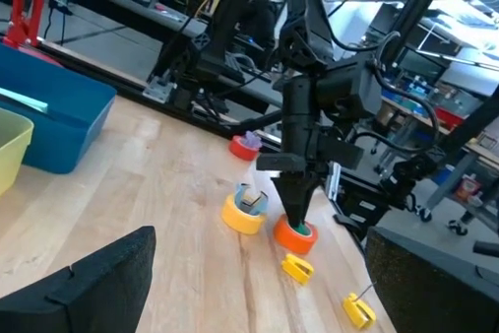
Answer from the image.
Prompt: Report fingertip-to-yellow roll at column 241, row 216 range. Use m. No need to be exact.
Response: ~0.32 meters

